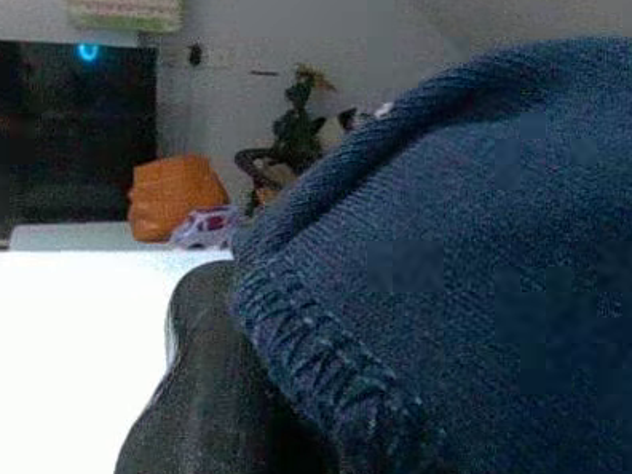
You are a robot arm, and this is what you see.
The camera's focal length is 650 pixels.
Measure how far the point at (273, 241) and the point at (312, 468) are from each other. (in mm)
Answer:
Approx. 24 mm.
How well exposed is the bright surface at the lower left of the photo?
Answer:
It is overexposed, appearing as a nearly featureless white area.
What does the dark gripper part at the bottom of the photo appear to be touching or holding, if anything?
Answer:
A dark blue knitted item
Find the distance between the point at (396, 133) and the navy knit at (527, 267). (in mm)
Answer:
Approx. 19 mm.
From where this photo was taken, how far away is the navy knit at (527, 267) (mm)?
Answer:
Approx. 62 mm.
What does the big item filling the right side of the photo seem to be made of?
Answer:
Dark blue knitted fabric
